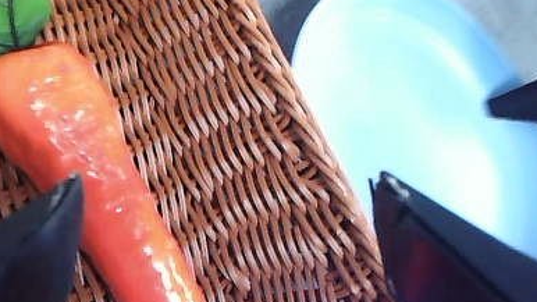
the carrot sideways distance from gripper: Left: 6 cm
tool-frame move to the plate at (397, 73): Right: 10 cm, down: 7 cm, forward: 26 cm
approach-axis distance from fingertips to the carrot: 8 cm
